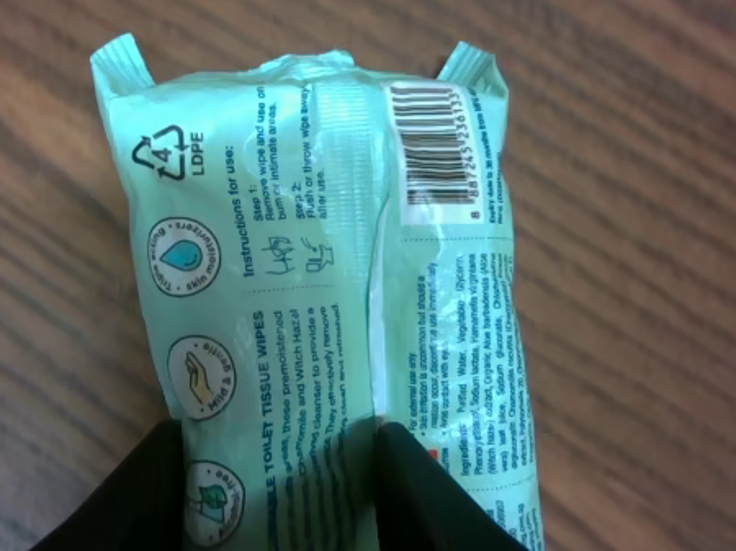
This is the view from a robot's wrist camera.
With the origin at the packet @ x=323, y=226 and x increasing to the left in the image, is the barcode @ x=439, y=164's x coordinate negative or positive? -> negative
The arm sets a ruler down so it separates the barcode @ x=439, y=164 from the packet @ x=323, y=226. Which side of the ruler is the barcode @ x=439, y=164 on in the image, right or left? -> right
